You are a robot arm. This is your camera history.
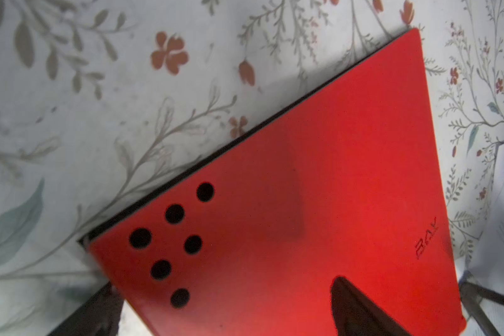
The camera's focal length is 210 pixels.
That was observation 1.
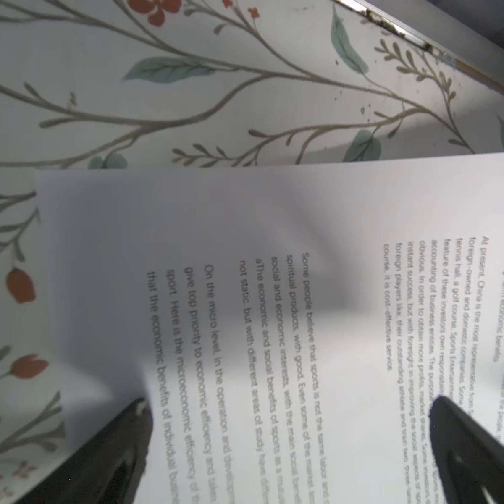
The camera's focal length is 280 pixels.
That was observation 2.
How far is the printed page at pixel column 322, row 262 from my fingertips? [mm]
52 millimetres
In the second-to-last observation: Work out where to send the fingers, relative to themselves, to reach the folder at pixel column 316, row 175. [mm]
52 millimetres to the right, 30 millimetres up, 44 millimetres forward
